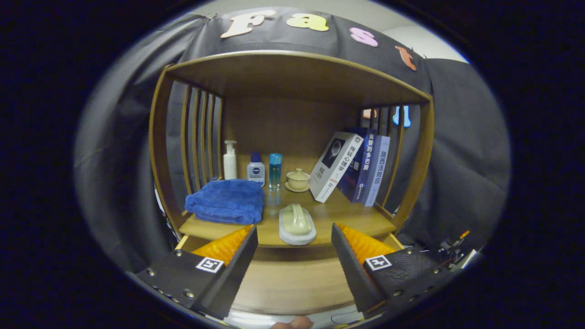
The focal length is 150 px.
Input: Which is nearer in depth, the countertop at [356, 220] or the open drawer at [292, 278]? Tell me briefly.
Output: The open drawer, by the look of it.
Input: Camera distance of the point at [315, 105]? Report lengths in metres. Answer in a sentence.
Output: The camera is 0.509 meters from the point at [315, 105].
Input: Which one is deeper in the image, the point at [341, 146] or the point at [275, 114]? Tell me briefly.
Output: Farther: the point at [275, 114]
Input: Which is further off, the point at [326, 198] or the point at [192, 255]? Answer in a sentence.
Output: It's the point at [326, 198].
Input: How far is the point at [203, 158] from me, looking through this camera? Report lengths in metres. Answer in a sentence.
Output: That's 0.370 meters.
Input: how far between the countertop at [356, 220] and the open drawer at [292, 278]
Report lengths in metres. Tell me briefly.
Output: roughly 0.237 meters
